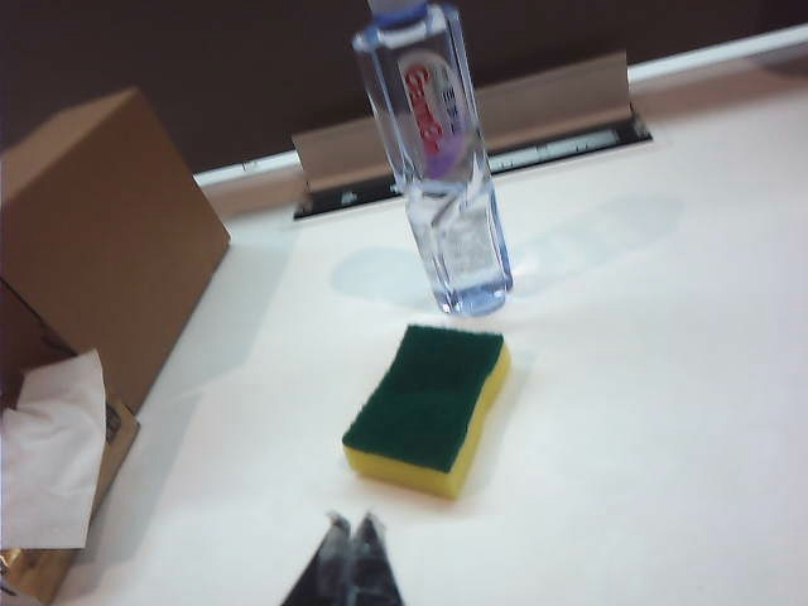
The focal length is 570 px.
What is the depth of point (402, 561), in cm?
30.0
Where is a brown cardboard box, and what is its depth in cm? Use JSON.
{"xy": [95, 227], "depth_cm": 43.2}
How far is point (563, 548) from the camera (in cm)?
28.3
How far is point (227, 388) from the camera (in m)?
0.44
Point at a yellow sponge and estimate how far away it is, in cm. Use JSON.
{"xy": [429, 407], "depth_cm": 33.9}
